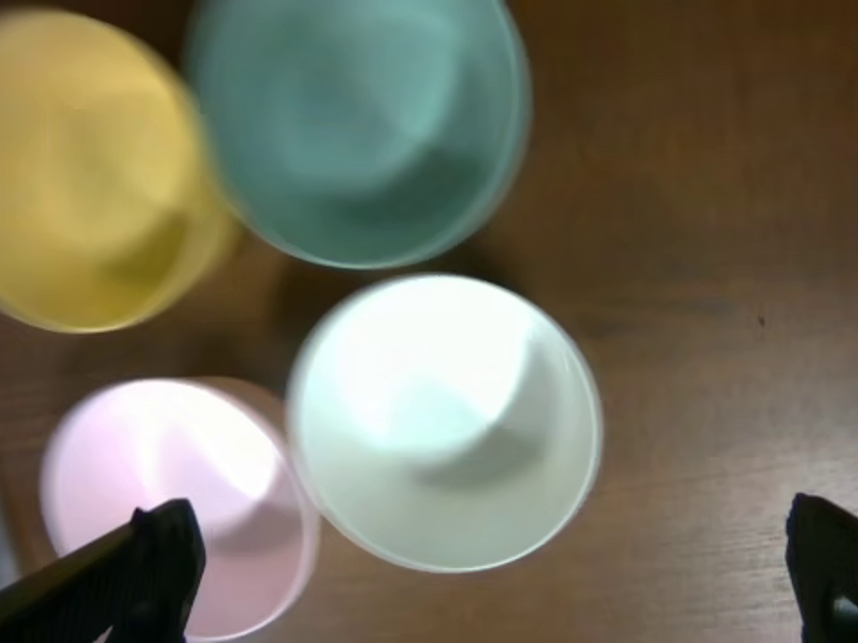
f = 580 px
I want to know the distance between the gripper fingertips and the round yellow bowl at [79, 211].
272 millimetres.
In a straight line, how far is the white bowl at [444, 417] from the fingertips?
178 millimetres.
Which way is the pink bowl at [161, 440] from the gripper, left or right?
Left.
What's the along-axis gap between the gripper tips and the pink bowl at [161, 440]?
163 millimetres.
